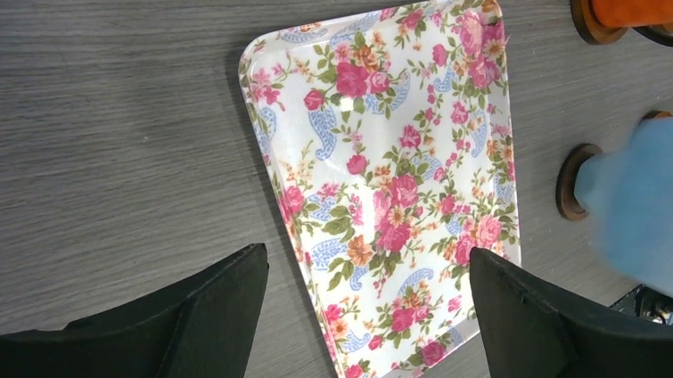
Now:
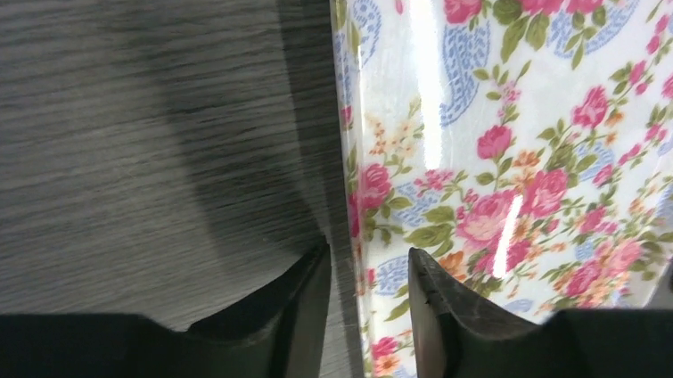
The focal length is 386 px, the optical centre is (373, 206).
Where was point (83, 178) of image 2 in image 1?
[174, 35]
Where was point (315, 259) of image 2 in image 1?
on the gripper
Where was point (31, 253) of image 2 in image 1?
[141, 78]
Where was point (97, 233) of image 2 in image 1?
[176, 71]
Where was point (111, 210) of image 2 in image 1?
[185, 58]
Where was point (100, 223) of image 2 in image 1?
[178, 65]
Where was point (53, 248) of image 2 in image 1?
[152, 77]
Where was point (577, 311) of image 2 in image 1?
on the gripper
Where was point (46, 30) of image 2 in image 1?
out of view
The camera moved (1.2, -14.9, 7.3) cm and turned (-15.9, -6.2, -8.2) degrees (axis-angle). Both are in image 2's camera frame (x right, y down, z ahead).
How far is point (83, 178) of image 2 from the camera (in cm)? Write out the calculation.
In image 1: (174, 35)
Lens distortion: small
Without the rotation = (174, 35) rotated by (15.9, 6.2, 8.2) degrees = (230, -132)
Disparity in y = -132 - 178 = -310 px
Pixels from centre = -132 - 206 = -338 px
Depth = (focal length · move down - pixels from centre · move ahead) / disparity = (386 · (-14.9) - (-338) · 7.3) / (-310) = (-5751.4 - (-2467.4)) / (-310) = -3284 / (-310) = 10.6 cm
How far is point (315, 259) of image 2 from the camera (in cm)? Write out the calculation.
In image 1: it moves with the camera, so can't triangulate
Depth by eye ≈ 12.4 cm
